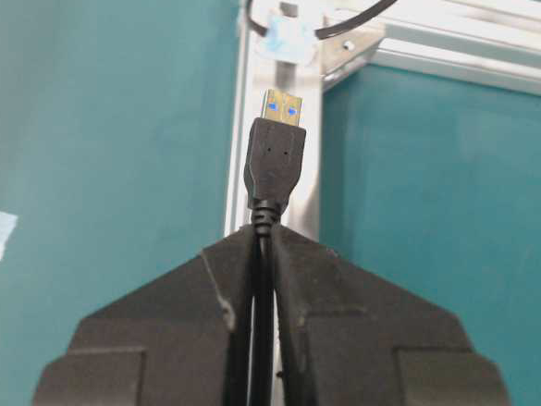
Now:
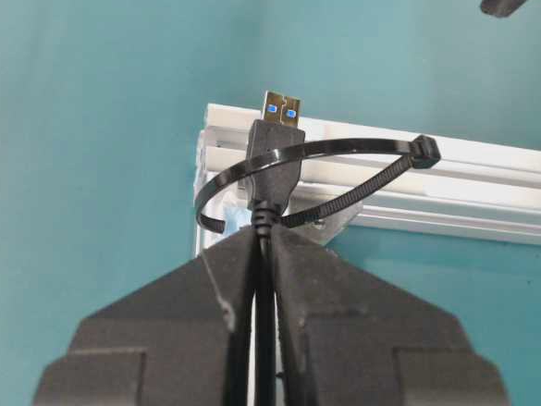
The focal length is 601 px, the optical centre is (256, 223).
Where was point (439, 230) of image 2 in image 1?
[449, 73]
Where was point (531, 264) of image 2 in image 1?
[529, 110]
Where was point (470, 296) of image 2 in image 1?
[472, 130]
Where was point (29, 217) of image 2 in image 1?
[98, 34]
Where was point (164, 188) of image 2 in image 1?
[211, 21]
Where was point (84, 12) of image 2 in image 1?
out of view
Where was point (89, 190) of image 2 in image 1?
[148, 17]
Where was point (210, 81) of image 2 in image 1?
out of view
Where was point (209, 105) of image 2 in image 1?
out of view
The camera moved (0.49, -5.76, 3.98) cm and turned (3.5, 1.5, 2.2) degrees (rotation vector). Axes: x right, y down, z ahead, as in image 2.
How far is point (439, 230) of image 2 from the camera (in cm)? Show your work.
Match in image 1: (449, 73)
Lens distortion: small
With the camera's turn undone = (449, 73) rotated by (-3.5, -1.5, -2.2) degrees = (424, 106)
Parallax in y = 106 - 230 = -124 px
Pixels from centre = 106 - 223 = -117 px
Depth = (focal length × move down - pixels from centre × move ahead) / parallax = (601 × (-5.76) - (-117) × 3.98) / (-124) = (-3461.76 - (-465.66)) / (-124) = -2996.1 / (-124) = 24.2 cm
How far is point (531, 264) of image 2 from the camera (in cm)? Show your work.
Match in image 1: (529, 110)
Lens distortion: small
With the camera's turn undone = (529, 110) rotated by (-3.5, -1.5, -2.2) degrees = (504, 139)
Parallax in y = 139 - 264 = -125 px
Pixels from centre = 139 - 223 = -84 px
Depth = (focal length × move down - pixels from centre × move ahead) / parallax = (601 × (-5.76) - (-84) × 3.98) / (-125) = (-3461.76 - (-334.32)) / (-125) = -3127.44 / (-125) = 25.0 cm
